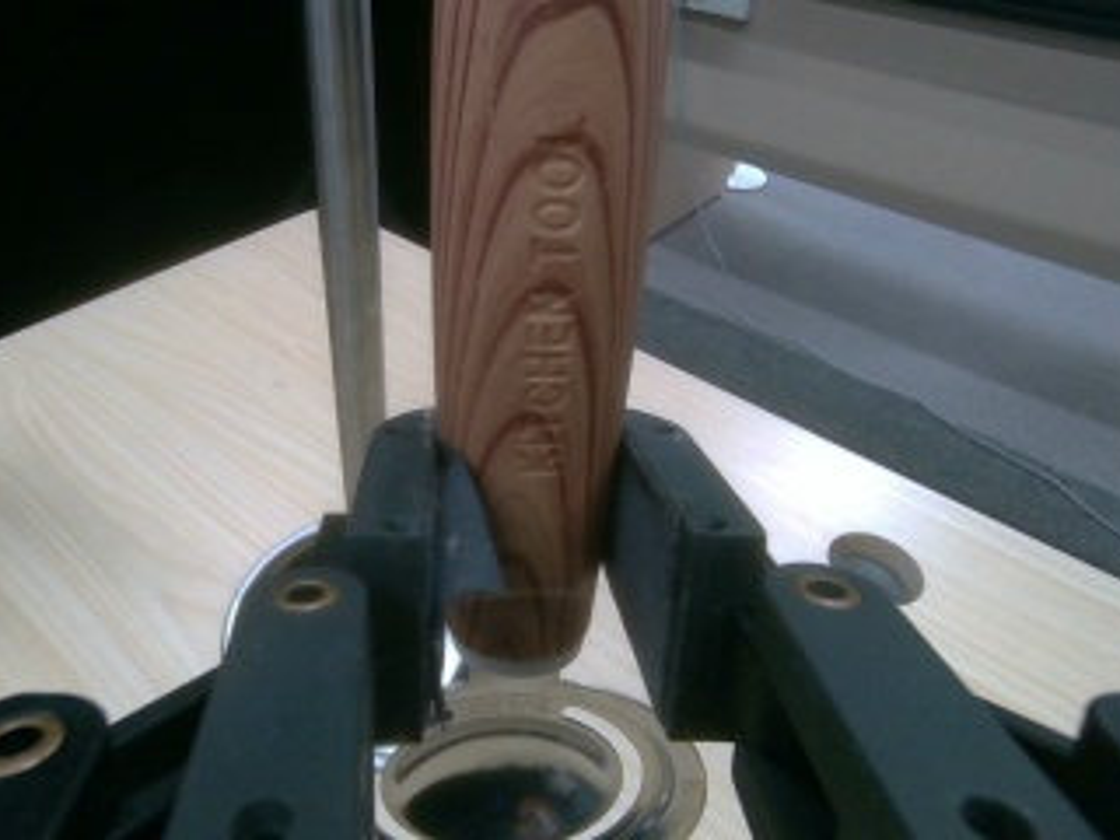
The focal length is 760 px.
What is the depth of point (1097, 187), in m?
1.30
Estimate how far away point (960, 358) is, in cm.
178.9
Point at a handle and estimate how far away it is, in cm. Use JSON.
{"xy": [551, 260], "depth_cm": 8.2}
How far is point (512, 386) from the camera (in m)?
0.09
